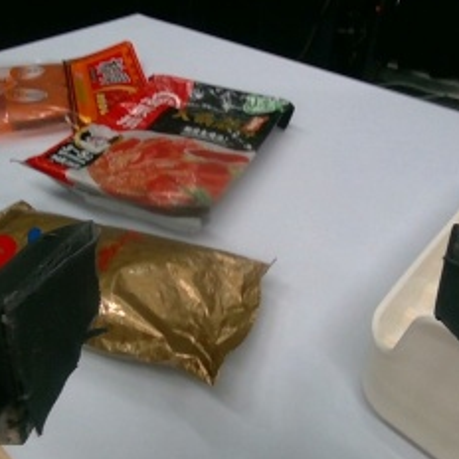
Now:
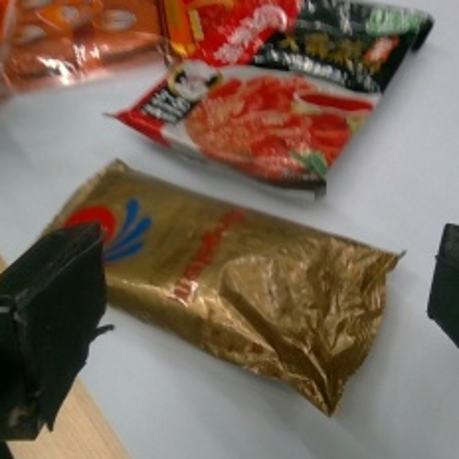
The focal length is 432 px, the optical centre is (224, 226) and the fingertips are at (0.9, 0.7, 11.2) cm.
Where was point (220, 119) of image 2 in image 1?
[120, 165]
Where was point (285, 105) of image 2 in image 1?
[176, 156]
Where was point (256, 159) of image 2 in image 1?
[149, 193]
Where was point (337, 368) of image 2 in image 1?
[219, 351]
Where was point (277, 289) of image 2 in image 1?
[167, 290]
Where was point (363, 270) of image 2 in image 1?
[242, 276]
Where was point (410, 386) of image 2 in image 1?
[285, 371]
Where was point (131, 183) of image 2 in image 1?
[34, 216]
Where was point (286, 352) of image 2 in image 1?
[174, 339]
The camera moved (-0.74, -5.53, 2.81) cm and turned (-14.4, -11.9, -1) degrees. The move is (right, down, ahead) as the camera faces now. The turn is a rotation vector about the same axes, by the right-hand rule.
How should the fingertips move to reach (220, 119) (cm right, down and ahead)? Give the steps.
In image 1: (120, 165)
Lens distortion: small
With the camera's turn undone = (120, 165) rotated by (14.4, 11.9, 1) degrees = (210, 50)
Shift in y = 50 − 119 = -69 px
Pixels from centre = 50 − 226 = -176 px
Depth = (focal length × move down − pixels from centre × move ahead) / shift = (432 × (-5.53) − (-176) × 2.81) / (-69) = (-2388.96 − (-494.56)) / (-69) = -1894.4 / (-69) = 27.5 cm
Right of the camera = (x − centre x) × depth / focal length = (220 − 224) × 27.5 / 432 = -0.3 cm
Down from the camera = (y − centre y) × depth / focal length = (119 − 226) × 27.5 / 432 = -6.8 cm
Offset = (right, down, depth) − fingertips = (-0.3, -6.8, 27.5) − (0.9, 0.7, 11.2) = (-1.2, -7.5, 16.3) cm
Would the fingertips close on that exact spot? no
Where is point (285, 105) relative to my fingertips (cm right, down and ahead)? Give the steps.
In image 1: (176, 156)
Lens distortion: small
With the camera's turn undone = (176, 156) rotated by (14.4, 11.9, 1) degrees = (269, 37)
Shift in y = 37 − 105 = -68 px
Pixels from centre = 37 − 226 = -189 px
Depth = (focal length × move down − pixels from centre × move ahead) / shift = (432 × (-5.53) − (-189) × 2.81) / (-68) = (-2388.96 − (-531.09)) / (-68) = -1857.87 / (-68) = 27.3 cm
Right of the camera = (x − centre x) × depth / focal length = (285 − 224) × 27.3 / 432 = 3.9 cm
Down from the camera = (y − centre y) × depth / focal length = (105 − 226) × 27.3 / 432 = -7.6 cm
Offset = (right, down, depth) − fingertips = (3.9, -7.6, 27.3) − (0.9, 0.7, 11.2) = (3.0, -8.3, 16.1) cm
Would the fingertips close on that exact spot? no
